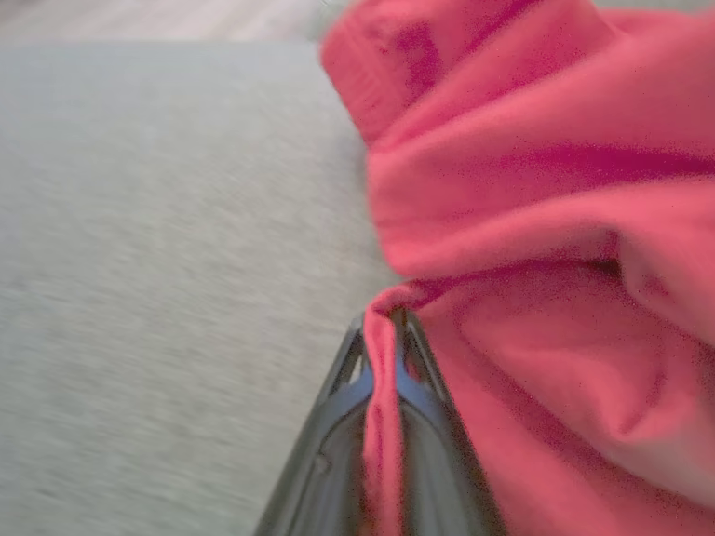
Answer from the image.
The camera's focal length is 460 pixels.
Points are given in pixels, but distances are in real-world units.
Q: Determine the distance from the point at (59, 297) to the point at (51, 471).
A: 58 mm
Q: Tell me the distance between the camera and the point at (484, 59).
A: 121 mm
Q: Find the depth of the point at (100, 20).
A: 1402 mm
Q: The point at (127, 348) vs the point at (80, 55): is the first one nearer the camera?
A: yes
Q: Guess how far the point at (51, 471) is from the lens.
A: 112 mm
